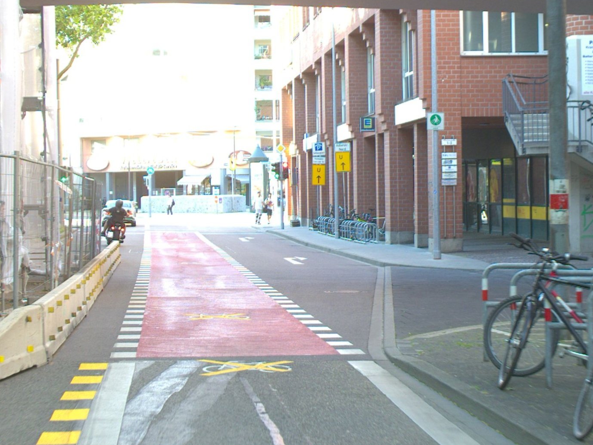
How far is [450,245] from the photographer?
36.1m

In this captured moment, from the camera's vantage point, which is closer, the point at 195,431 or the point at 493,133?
the point at 195,431

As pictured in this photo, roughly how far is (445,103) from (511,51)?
7.65 ft

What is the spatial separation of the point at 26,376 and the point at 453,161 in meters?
27.8

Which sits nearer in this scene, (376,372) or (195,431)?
(195,431)

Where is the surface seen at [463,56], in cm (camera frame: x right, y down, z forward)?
(446, -442, 3955)

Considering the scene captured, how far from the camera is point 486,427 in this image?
10311mm

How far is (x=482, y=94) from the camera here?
130 feet

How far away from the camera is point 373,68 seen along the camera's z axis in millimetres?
54399

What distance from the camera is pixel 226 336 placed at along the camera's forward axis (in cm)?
1724

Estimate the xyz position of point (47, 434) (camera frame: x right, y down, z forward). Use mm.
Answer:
(-1679, 1418, 9933)

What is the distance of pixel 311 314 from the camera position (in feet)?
67.4

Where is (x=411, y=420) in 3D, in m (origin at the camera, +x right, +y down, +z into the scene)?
(0.83, 1.41, 10.60)

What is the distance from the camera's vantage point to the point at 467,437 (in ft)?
32.3

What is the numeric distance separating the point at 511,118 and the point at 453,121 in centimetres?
437

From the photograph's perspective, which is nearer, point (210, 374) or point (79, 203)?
point (210, 374)

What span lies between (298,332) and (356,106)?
44.5 metres

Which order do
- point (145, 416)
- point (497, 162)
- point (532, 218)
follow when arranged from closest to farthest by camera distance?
point (145, 416) → point (532, 218) → point (497, 162)

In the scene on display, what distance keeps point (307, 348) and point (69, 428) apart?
19.1 ft

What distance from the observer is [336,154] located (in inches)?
2552

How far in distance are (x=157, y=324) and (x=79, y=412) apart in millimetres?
7794

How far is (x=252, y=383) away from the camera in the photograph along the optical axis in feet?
41.5

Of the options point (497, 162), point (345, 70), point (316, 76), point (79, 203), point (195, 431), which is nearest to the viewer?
point (195, 431)
